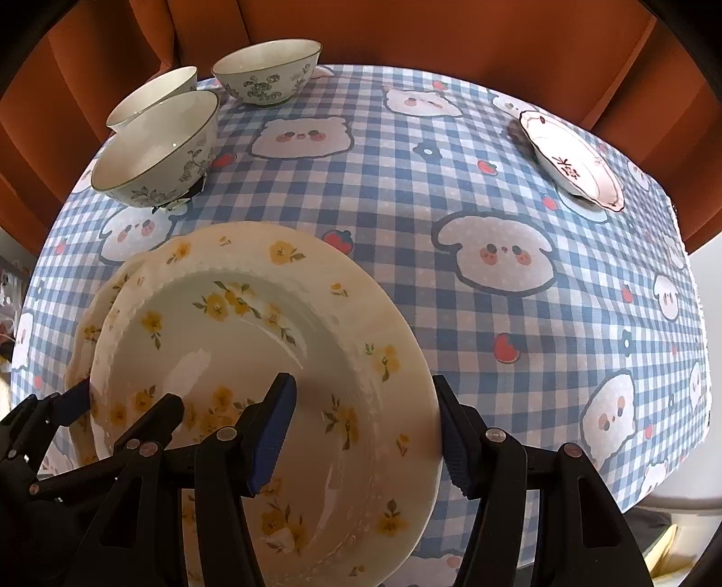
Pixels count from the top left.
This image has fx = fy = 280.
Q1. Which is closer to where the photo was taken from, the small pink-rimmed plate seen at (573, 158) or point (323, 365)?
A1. point (323, 365)

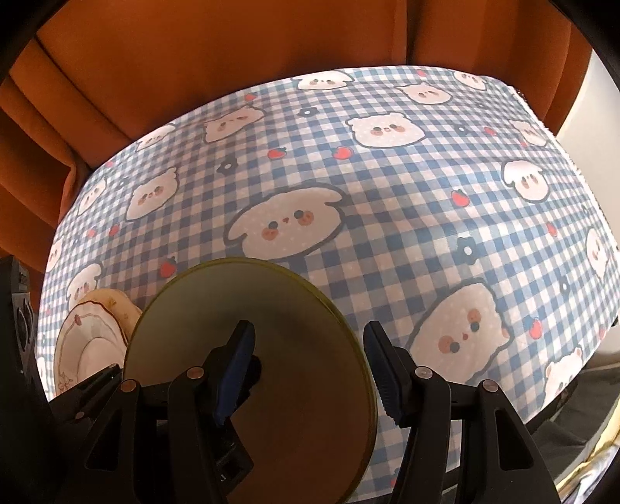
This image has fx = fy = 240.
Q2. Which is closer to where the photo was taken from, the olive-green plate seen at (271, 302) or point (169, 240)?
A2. olive-green plate seen at (271, 302)

